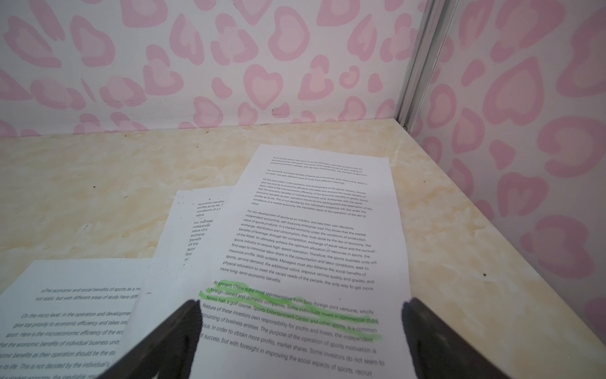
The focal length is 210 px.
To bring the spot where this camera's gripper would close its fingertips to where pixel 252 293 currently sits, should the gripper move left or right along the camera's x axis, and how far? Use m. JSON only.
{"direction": "left", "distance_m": 0.042}

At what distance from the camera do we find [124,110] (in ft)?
1.315

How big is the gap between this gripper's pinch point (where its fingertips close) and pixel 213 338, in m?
0.113

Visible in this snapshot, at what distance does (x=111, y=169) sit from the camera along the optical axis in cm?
31.1

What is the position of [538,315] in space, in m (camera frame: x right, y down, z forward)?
(0.200, 0.099, 0.178)

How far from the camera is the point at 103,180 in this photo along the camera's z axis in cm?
29.5

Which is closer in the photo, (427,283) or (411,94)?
(427,283)

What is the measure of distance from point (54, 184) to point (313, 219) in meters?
0.353

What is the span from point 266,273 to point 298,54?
34.9cm

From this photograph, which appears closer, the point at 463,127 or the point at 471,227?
the point at 471,227

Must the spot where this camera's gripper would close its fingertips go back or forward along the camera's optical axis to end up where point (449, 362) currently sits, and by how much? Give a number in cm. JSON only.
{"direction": "back", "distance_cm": 2.9}

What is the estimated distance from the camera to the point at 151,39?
341 millimetres

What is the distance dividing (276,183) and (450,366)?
0.246 m

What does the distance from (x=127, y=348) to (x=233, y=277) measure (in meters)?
0.086

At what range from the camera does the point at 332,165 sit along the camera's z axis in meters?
0.324

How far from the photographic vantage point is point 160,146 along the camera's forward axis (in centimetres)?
35.6

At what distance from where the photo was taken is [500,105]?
287 mm

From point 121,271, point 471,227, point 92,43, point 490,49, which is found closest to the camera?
point 121,271

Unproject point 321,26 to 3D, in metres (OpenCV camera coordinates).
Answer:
(0.033, -0.257, 0.356)

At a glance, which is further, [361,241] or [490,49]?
[490,49]

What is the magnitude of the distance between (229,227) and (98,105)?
378 mm

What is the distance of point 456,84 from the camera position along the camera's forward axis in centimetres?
35.0

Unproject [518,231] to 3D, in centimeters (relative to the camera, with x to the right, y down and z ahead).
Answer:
(28.3, 5.0, 27.7)

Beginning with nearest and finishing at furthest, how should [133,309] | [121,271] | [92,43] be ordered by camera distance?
[133,309] < [121,271] < [92,43]

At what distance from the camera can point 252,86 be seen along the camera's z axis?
1.318ft

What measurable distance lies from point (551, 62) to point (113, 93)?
631 millimetres

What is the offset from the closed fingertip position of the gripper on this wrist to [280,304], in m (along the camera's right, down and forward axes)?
(-0.017, 0.042, 0.088)
